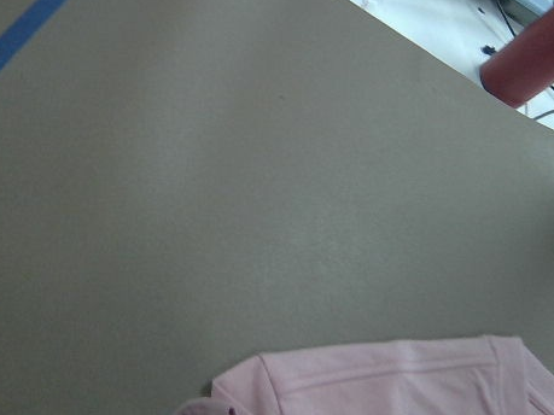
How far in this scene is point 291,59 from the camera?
32.0cm

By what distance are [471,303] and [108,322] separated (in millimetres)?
189

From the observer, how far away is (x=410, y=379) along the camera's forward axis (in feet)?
0.84

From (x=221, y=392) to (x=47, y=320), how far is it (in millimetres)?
69

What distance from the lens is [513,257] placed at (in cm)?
33.3

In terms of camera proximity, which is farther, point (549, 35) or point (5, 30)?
point (549, 35)

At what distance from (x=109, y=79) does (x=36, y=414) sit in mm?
145

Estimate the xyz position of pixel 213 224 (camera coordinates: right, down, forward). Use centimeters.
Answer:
(-2.8, 0.8, 24.5)

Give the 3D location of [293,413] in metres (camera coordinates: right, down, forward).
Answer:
(0.006, 0.080, 0.222)

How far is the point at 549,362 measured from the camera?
30.7 cm

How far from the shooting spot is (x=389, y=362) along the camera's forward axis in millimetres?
256

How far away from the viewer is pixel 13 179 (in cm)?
21.1

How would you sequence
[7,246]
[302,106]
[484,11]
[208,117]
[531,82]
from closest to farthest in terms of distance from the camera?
1. [7,246]
2. [208,117]
3. [302,106]
4. [531,82]
5. [484,11]

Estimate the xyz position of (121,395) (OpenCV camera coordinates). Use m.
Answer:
(-0.054, 0.065, 0.196)

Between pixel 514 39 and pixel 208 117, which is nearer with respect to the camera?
pixel 208 117

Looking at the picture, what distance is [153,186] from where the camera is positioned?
0.24 metres

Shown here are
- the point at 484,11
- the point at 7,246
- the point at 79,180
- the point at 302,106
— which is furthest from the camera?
the point at 484,11

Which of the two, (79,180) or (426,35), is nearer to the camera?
(79,180)

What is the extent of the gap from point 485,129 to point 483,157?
0.03 m

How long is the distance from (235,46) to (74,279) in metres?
0.16

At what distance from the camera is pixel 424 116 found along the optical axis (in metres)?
0.35

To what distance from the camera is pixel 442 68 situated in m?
0.39

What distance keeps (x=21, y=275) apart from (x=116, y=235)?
39 millimetres
